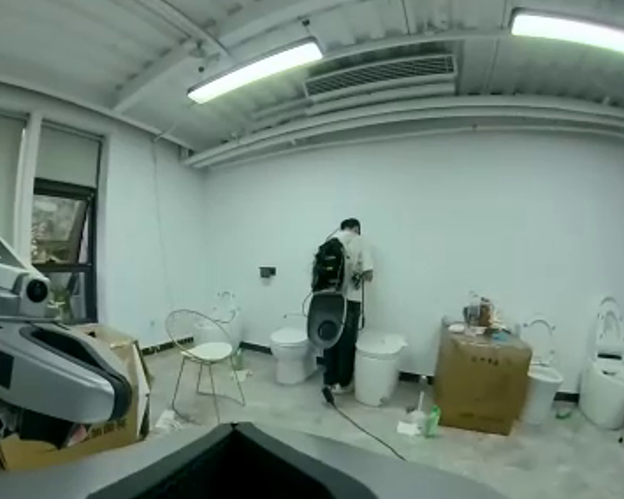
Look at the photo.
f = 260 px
In three-dimensional space, how far apart are the bottle at (431, 417) and the surface at (473, 157)? Measure in meters. Reply in plain English. Answer: The surface at (473, 157) lies at a distance from the bottle at (431, 417) of about 2.23 meters.
Tell me the distance from the camera to the surface at (167, 426). Measure in meters. Reply in plain English. Answer: In camera coordinates, the surface at (167, 426) has a depth of 1.23 meters.
Depth estimate for the bottle at (431, 417), please. Measure in meters. Reply in plain English. Answer: The estimated depth of the bottle at (431, 417) from the camera is 1.50 meters.
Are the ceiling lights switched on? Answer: Yes, they are on.
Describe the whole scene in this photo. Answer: A person wearing a backpack stands facing the far wall of a pale room, with several white toilets placed around the floor. There are also cardboard boxes, a wire-frame chair and some scattered litter, with long bright lights on the ceiling. Grey and black robot parts show at the left and along the bottom edge.
Give me the depth of the surface at (88, 243). Measure in meters. Reply in plain English. Answer: The surface at (88, 243) sits 2.14 meters from the camera.
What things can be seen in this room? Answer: A person with a backpack, white toilets, a wire-frame chair, cardboard boxes, a white bin-like container, a window, ceiling lights and grey robot parts.
